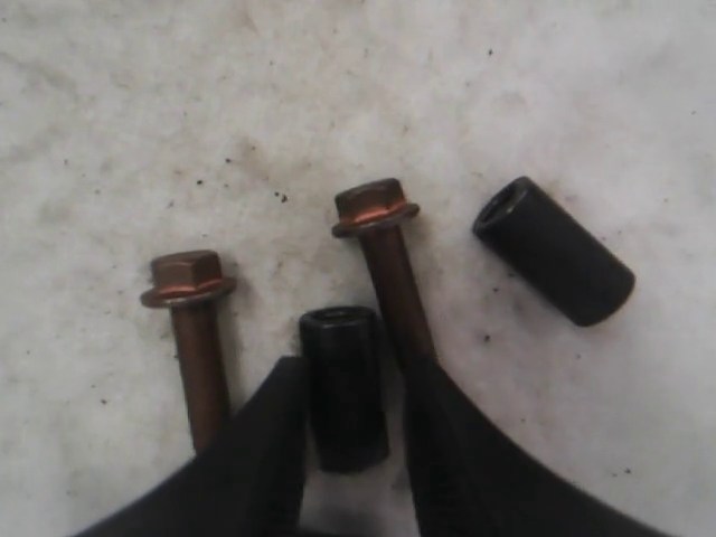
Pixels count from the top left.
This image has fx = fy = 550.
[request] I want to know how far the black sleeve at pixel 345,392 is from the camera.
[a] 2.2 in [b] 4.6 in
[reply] b
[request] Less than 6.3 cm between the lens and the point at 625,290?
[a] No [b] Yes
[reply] a
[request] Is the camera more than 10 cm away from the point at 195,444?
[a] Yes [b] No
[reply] a
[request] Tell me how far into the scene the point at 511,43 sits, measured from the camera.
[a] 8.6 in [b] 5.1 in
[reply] b
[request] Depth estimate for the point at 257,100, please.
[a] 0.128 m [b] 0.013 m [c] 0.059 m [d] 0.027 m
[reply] a
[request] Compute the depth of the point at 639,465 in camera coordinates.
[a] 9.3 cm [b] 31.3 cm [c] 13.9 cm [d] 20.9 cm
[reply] c
